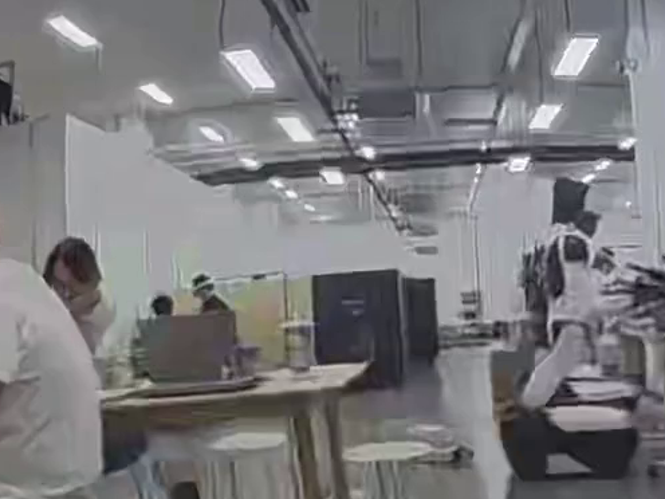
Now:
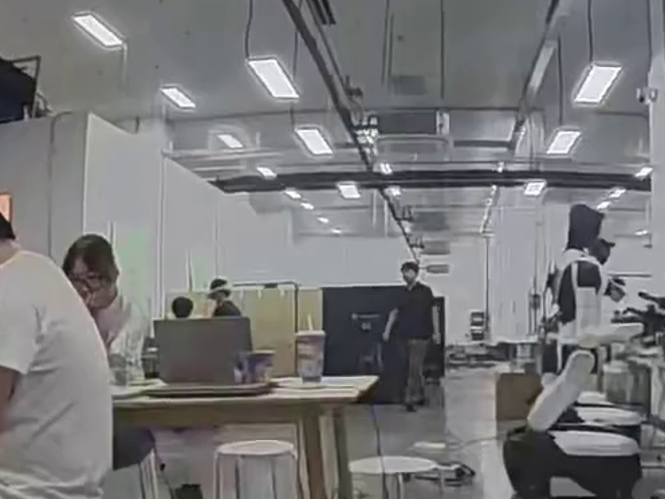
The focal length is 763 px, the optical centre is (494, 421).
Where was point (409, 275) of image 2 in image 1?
[398, 258]
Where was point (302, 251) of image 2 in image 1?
[289, 240]
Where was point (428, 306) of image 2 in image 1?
[417, 288]
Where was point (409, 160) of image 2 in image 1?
[392, 143]
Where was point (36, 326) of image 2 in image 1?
[18, 335]
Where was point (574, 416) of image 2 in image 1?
[568, 391]
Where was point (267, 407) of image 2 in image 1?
[257, 401]
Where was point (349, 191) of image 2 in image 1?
[333, 177]
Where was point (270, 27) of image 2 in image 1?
[243, 18]
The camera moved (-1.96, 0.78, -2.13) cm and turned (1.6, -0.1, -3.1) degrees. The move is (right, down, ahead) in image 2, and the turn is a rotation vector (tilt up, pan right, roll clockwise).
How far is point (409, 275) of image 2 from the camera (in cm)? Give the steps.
Match in image 1: (398, 258)
Lens distortion: small
Corrected for the turn = (398, 258) rotated by (-1.6, 0.1, 3.1) degrees = (408, 275)
Disparity in x = 408 - 409 = -1 px, too small to triangulate
Depth by eye: about 765.4 cm
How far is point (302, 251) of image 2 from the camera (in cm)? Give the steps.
Match in image 1: (289, 240)
Lens distortion: too large to triangulate
Depth by eye: about 794.2 cm
